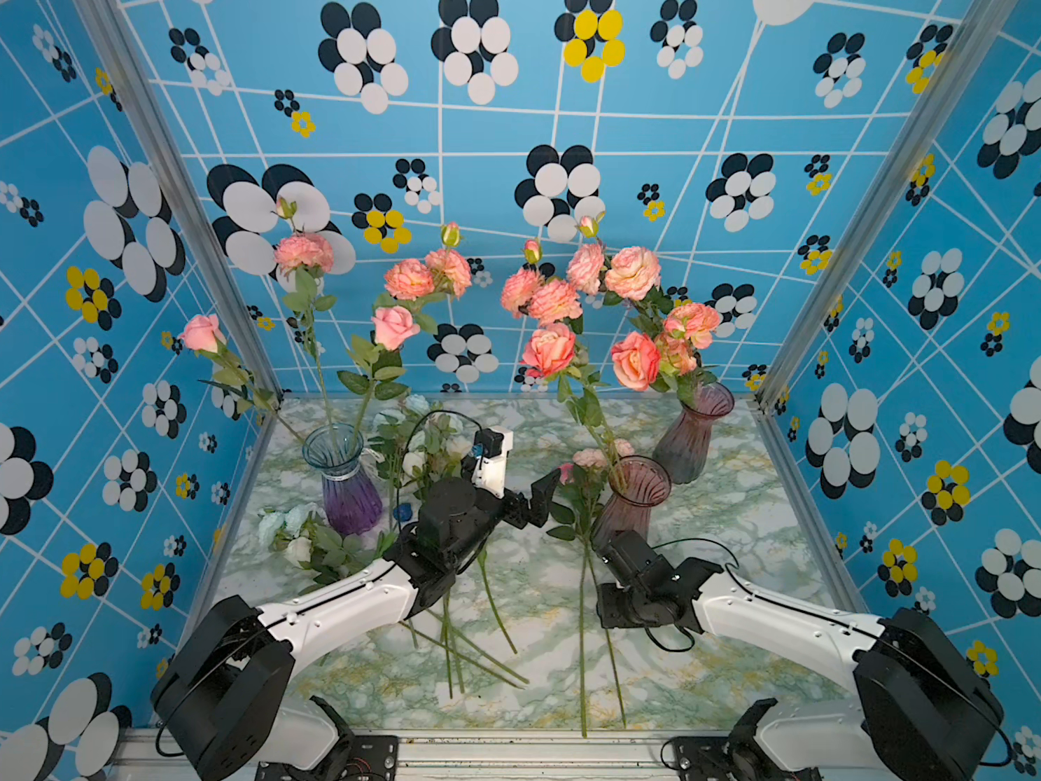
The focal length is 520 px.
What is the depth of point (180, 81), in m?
0.77
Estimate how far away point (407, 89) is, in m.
0.79
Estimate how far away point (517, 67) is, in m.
0.77
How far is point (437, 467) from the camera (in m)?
1.05
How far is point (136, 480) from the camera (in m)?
0.79
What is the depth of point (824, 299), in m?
1.02
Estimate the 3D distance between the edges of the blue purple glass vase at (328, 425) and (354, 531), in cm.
21.1
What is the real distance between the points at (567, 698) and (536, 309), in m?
0.60
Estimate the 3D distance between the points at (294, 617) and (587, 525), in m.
0.62
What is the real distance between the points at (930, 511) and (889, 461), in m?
0.11
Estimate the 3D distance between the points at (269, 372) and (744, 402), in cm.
113.0
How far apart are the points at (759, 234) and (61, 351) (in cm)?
111.8
